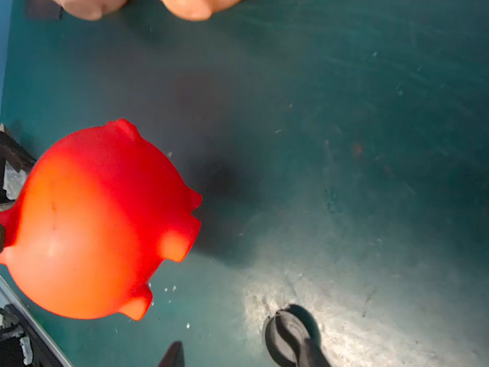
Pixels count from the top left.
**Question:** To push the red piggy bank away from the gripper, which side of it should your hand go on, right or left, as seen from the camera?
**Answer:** Right

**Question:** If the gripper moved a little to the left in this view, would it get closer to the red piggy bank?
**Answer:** Yes

